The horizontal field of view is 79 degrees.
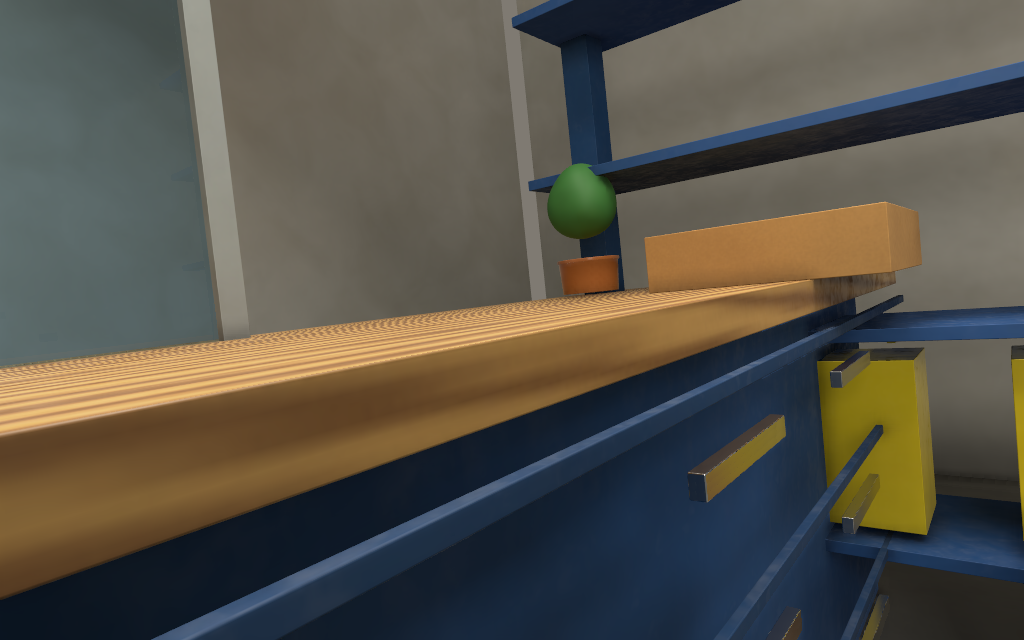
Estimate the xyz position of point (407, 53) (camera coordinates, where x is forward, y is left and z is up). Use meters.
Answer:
(3.339, 0.558, 1.423)

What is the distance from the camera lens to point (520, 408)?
1.514 ft

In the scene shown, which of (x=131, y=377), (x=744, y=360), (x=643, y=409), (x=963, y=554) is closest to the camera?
(x=131, y=377)

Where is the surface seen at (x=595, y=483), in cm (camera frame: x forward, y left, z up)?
(72.1, -9.6, -18.8)

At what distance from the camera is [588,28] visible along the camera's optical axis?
198.2 cm

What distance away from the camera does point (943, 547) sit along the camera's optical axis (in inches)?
54.81

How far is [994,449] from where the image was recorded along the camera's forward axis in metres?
2.762

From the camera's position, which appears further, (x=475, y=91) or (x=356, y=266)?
(x=475, y=91)

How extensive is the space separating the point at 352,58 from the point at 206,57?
7.013 ft

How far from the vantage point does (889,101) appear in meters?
1.328

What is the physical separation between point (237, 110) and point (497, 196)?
5.420 feet

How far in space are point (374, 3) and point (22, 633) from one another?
3402mm

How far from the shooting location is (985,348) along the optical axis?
108.14 inches

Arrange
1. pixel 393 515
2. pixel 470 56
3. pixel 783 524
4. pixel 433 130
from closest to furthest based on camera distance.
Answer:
pixel 393 515
pixel 783 524
pixel 433 130
pixel 470 56

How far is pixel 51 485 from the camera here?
238 mm

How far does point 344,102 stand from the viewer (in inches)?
118.24

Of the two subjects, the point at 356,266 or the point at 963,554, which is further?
the point at 356,266

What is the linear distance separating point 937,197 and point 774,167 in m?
0.733

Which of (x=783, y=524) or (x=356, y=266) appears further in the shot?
(x=356, y=266)

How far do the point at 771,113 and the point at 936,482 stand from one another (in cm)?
191.9

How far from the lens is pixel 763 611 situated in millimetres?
1135

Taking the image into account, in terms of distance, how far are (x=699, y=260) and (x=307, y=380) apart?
1069mm

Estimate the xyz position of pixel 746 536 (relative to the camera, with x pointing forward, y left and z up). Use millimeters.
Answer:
(1089, -408, -377)
